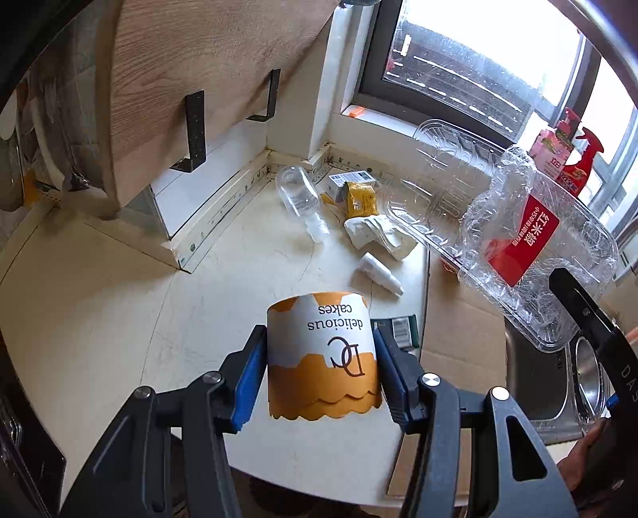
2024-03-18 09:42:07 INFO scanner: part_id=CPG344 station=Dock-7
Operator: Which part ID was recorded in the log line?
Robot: The recorded part ID was CPG344.
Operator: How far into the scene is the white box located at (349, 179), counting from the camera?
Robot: 15.9 in
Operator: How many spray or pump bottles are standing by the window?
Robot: Two bottles
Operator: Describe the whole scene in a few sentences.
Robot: A black gripper with blue pads reaches over a cluttered cream kitchen counter, with an orange and white cake package between its jaws. Around it are a clear plastic container, a small white tube, little boxes and a piece of cardboard. A sink and a window with bottles on its sill are on the right.
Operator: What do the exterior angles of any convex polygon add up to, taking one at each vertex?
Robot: They add up to 360 degrees.
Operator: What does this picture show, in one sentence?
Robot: It shows a gripper at a cream kitchen corner counter scattered with packaging, seen from above near a window.
